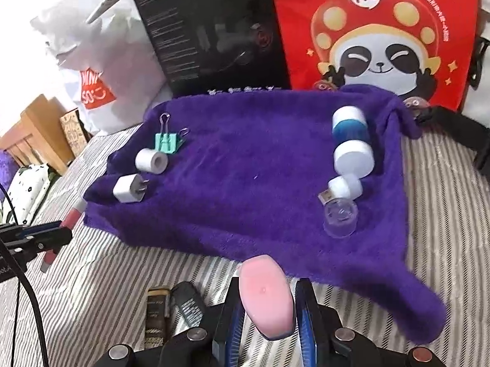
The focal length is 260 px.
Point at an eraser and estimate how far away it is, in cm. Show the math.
Pixel: (266, 297)
Opposite edges: (243, 305), (290, 291)
Apparent size = √((290 − 243)² + (305 − 291)²) = 49 px
Physical size ≈ 2.0 cm
Distance from the camera = focal length × physical size / apparent size = 260 × 2.0 / 49 = 10.6 cm
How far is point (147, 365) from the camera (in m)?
0.063
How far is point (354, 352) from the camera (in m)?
0.068
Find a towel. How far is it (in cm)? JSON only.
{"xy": [250, 169], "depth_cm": 26.3}
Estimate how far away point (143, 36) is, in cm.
29.2
